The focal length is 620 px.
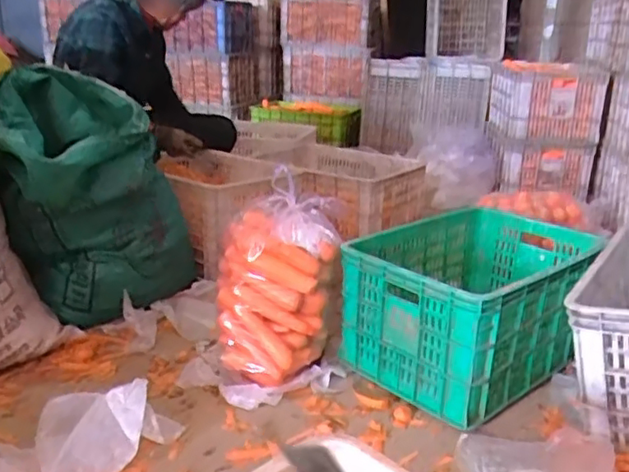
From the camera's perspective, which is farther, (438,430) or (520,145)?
(520,145)

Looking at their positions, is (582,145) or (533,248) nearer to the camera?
(533,248)

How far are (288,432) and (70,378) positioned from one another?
472 millimetres

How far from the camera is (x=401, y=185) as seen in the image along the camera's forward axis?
1.89m

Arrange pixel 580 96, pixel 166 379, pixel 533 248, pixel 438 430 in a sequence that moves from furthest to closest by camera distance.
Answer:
pixel 580 96 > pixel 533 248 > pixel 166 379 > pixel 438 430

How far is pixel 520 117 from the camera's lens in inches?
94.08

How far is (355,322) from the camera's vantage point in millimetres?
1223

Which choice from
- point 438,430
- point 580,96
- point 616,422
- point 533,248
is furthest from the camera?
point 580,96

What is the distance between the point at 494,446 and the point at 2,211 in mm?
1062

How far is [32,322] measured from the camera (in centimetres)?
128.7

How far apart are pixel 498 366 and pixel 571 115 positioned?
5.035 ft

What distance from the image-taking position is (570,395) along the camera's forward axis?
3.863 ft

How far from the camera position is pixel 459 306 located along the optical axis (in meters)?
1.01

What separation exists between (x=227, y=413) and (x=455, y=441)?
0.40 metres

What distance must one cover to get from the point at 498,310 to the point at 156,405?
634 mm

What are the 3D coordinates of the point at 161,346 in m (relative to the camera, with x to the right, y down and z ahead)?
(-0.328, 0.238, 1.336)

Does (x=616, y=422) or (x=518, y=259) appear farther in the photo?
(x=518, y=259)

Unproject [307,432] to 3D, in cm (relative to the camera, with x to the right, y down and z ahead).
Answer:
(-1.2, 34.1, 107.1)

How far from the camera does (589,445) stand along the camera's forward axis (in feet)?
3.20

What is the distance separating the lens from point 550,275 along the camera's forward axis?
3.694 ft

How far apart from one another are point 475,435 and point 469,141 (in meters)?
2.01

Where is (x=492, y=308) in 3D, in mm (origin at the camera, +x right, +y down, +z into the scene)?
(293, 120, 1004)

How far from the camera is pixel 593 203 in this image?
2218 millimetres
